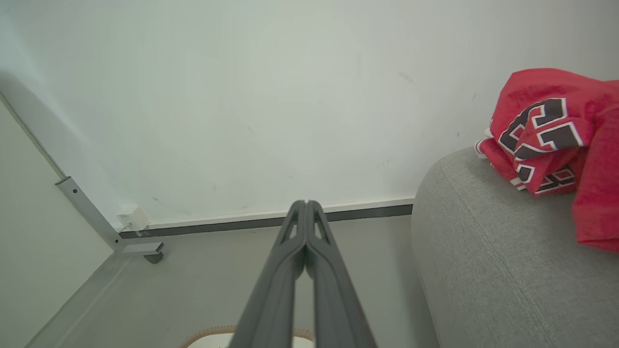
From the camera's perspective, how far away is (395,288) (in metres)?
0.572

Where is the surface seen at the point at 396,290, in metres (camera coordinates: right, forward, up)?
(0.216, 0.567, -0.236)

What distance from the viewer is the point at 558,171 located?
23.4cm

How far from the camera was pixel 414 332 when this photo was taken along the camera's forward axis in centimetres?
48.2

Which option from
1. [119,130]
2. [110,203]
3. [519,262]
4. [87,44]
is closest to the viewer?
[519,262]

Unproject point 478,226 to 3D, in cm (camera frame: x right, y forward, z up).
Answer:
(20.3, 27.2, -3.9)

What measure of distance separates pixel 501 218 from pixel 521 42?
46.5cm

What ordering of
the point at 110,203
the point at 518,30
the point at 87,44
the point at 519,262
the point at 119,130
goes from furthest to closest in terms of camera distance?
the point at 110,203
the point at 119,130
the point at 87,44
the point at 518,30
the point at 519,262

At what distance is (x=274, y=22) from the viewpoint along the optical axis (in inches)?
20.34

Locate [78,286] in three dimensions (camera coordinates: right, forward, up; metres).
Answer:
(-0.706, 0.699, -0.287)

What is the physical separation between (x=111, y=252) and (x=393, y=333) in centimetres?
93.1

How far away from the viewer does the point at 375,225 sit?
76.0 centimetres

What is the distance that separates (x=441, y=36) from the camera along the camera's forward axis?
1.591 feet

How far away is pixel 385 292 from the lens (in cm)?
57.2

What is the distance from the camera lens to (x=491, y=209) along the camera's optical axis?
0.273 m

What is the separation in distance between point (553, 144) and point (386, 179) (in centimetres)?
49.2

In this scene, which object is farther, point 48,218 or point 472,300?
point 48,218

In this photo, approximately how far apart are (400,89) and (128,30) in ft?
2.241

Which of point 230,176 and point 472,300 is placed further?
point 230,176

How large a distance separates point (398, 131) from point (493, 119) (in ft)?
1.086

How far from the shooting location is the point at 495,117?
0.284m

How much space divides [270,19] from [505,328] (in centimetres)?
65.0

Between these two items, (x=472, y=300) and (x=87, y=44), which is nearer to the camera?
(x=472, y=300)
